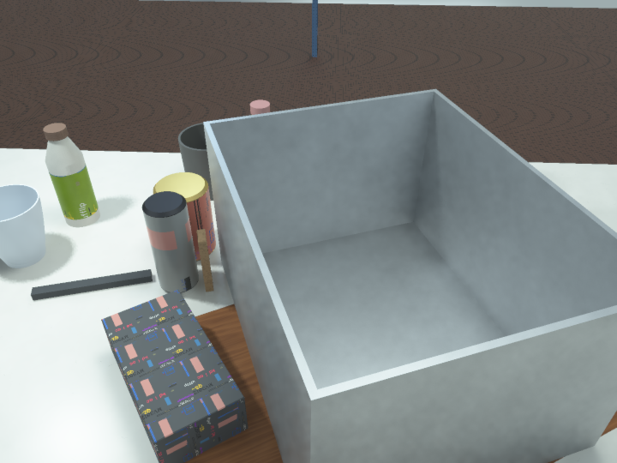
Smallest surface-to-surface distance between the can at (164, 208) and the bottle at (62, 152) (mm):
179 millimeters
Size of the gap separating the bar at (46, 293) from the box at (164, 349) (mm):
91 millimeters
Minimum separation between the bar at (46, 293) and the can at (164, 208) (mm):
11 millimeters
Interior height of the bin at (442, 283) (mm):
214 millimeters
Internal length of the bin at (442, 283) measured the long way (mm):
384 millimeters
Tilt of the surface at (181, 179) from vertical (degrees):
90 degrees
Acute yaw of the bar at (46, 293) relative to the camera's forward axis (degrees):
76 degrees
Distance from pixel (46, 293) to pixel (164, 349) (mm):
235 millimeters
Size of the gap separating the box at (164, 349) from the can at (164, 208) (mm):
47 millimeters
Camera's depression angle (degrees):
38 degrees
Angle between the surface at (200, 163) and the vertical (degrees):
2 degrees
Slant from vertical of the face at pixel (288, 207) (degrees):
0 degrees
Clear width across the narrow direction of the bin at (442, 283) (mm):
294 millimeters
